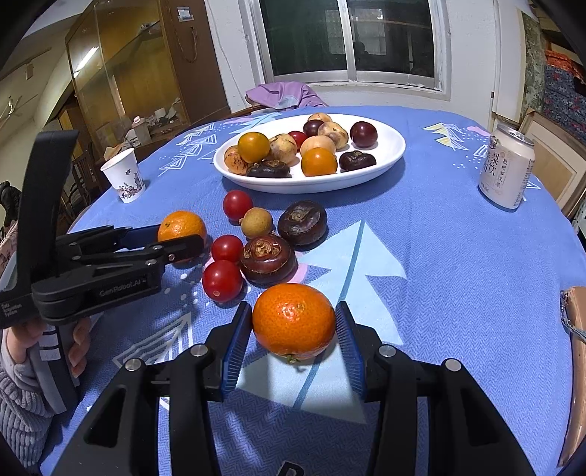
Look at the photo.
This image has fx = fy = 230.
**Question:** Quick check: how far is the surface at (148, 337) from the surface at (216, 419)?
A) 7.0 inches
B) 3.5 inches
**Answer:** B

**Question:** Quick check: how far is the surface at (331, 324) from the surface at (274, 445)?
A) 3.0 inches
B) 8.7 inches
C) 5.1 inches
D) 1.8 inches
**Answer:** A

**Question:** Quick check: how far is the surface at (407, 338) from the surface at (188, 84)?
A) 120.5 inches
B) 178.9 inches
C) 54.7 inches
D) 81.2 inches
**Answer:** C

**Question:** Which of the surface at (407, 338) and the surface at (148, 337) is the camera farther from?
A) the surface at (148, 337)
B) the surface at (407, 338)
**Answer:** A

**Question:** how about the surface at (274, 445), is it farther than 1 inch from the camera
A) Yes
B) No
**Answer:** A

